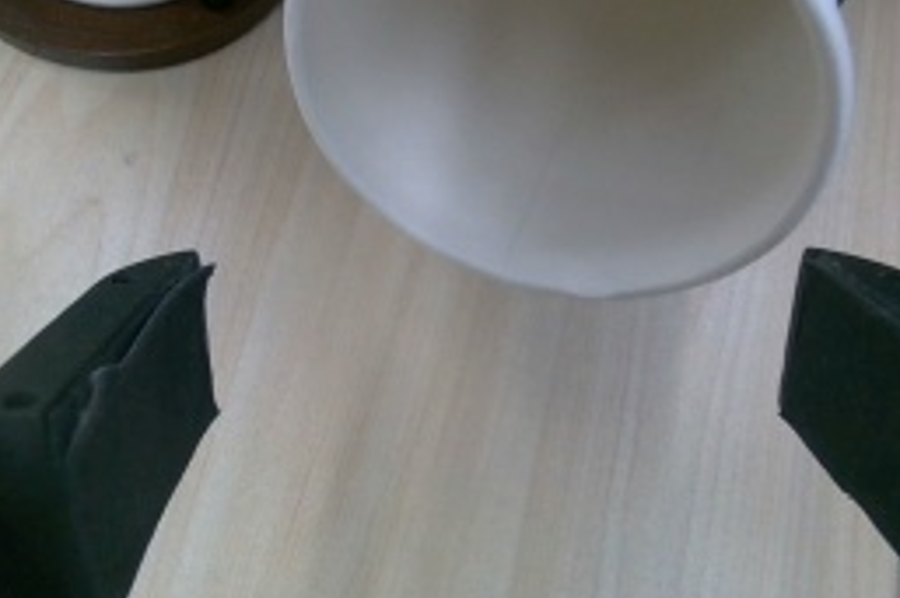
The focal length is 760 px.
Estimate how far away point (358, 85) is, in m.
0.114
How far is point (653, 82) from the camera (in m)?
0.127
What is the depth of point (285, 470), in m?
0.191
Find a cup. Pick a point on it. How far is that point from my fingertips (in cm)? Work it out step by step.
Where the fingertips would meet: pixel (489, 295), depth ~ 11.4 cm
Cup: pixel (569, 50), depth ~ 13.2 cm
Ahead = object depth - fingertip depth = 13.2 - 11.4 = 1.8 cm
Right of the fingertips ~ 1.5 cm
Down from the fingertips ~ -4.1 cm
Distance = sqrt(ahead**2 + right**2 + down**2) = sqrt(1.8**2 + 1.5**2 + (-4.1)**2) = 4.7 cm
